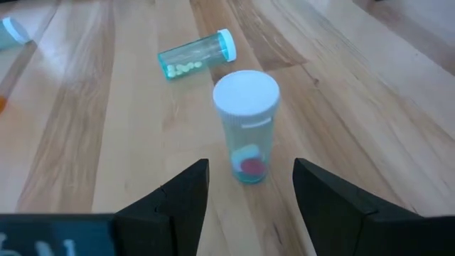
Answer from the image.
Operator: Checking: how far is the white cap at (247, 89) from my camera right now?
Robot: Its depth is about 96 millimetres.
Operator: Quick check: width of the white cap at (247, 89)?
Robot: Somewhere near 26 millimetres.
